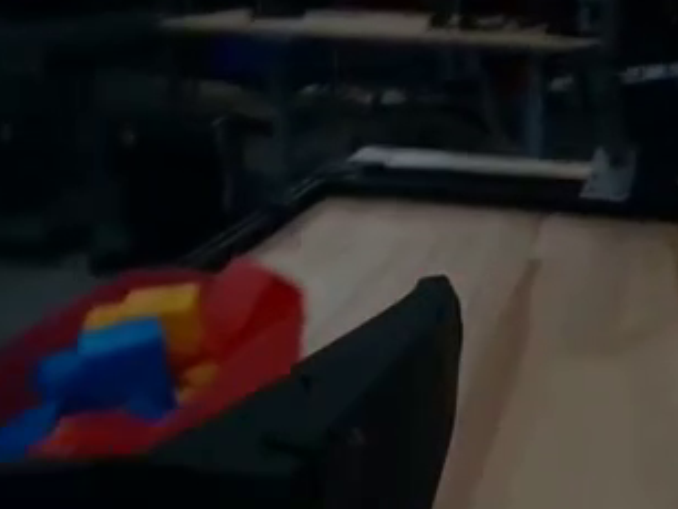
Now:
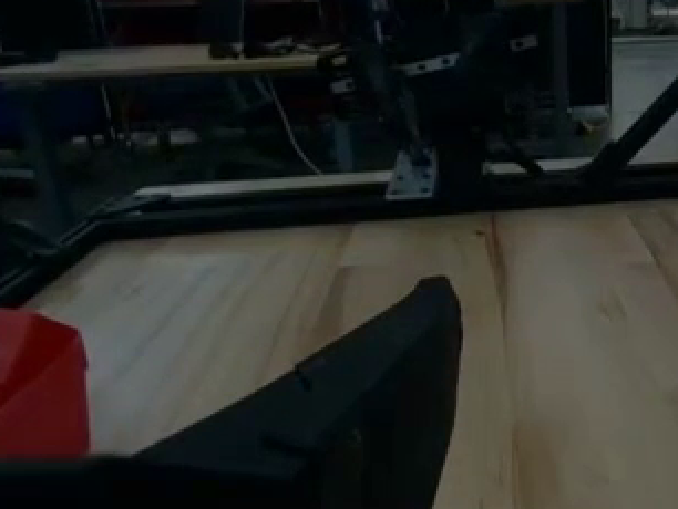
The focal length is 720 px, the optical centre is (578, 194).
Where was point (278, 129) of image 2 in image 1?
[476, 100]
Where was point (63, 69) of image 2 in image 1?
[308, 27]
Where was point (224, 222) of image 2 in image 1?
[430, 195]
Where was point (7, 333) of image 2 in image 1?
[248, 283]
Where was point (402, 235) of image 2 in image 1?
[592, 235]
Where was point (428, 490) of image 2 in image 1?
on the gripper
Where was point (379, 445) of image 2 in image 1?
on the gripper
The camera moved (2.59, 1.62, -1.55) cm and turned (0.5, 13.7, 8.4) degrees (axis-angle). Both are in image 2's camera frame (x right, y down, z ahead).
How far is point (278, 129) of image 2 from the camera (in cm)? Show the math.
Same point in image 1: (476, 100)
Lens distortion: small
With the camera's turn undone = (476, 100) rotated by (-0.5, -13.7, -8.4) degrees = (278, 130)
Parallax in y = 130 − 129 = 1 px, too small to triangulate
Depth by eye ≈ 366.7 cm
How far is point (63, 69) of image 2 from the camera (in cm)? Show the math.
Same point in image 1: (308, 27)
Lens distortion: too large to triangulate
Depth by eye ≈ 297.4 cm
